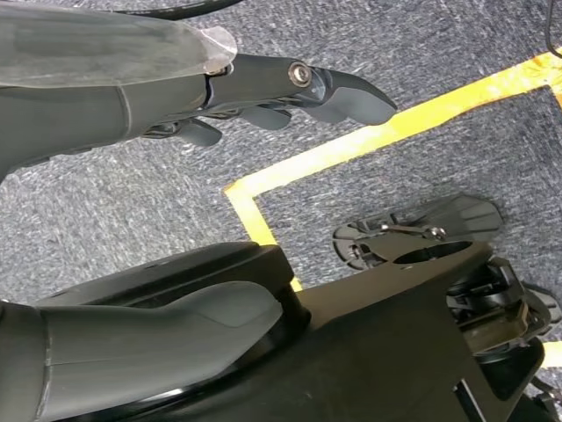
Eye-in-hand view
**Question:** Please tell me the depth of the surface at (516, 151) as seen from the camera. Answer in m.
**Answer:** 0.519 m.

**Question:** Distance between the surface at (521, 175) and the surface at (441, 24) please
Answer in m.
**Answer:** 0.232 m.

**Question:** Depth to the surface at (393, 82), please. Answer in m.
**Answer:** 0.517 m.

**Question:** What distance separates the surface at (505, 134) from the camera (m)?
**Answer:** 0.516 m.

